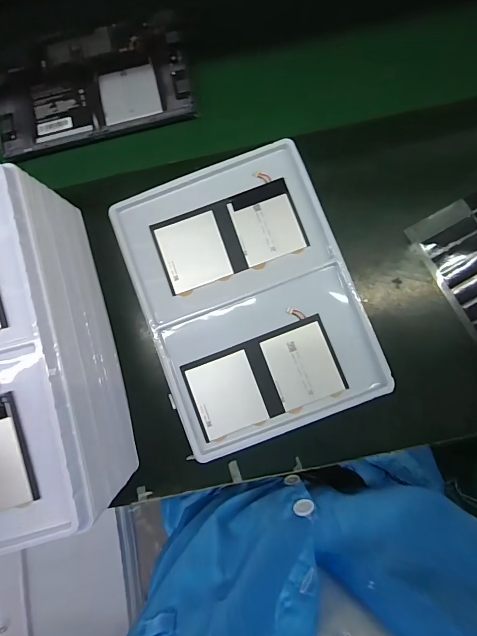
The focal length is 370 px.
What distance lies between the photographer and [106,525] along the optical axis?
581mm

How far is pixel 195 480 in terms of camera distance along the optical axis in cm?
43.8

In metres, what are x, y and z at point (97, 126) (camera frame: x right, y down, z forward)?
(-0.179, -0.244, 0.444)

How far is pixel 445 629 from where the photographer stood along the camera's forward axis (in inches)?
9.25

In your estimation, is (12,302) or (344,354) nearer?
(12,302)

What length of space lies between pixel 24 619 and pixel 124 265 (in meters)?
0.57

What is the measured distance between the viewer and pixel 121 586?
57.9cm

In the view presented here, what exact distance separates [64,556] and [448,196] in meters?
0.75

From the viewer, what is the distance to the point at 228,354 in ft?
1.42

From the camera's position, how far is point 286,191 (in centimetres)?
43.5

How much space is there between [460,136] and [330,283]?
0.25 meters

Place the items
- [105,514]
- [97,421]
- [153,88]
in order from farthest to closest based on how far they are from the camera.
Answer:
[105,514] > [153,88] > [97,421]

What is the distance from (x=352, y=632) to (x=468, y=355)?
303 millimetres

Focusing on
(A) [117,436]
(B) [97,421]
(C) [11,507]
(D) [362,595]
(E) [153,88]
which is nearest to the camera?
(D) [362,595]

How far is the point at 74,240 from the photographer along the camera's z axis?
1.340 ft

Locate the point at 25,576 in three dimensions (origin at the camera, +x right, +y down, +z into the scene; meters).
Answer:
(-0.328, 0.395, 0.587)

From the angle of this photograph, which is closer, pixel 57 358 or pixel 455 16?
pixel 57 358

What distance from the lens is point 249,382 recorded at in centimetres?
43.1

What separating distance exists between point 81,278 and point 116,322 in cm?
6.9

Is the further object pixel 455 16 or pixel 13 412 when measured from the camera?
pixel 455 16

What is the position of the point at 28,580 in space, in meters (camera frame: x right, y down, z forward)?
(-0.324, 0.402, 0.588)

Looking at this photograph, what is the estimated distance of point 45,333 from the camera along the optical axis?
0.31 meters

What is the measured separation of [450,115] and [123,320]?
479 millimetres
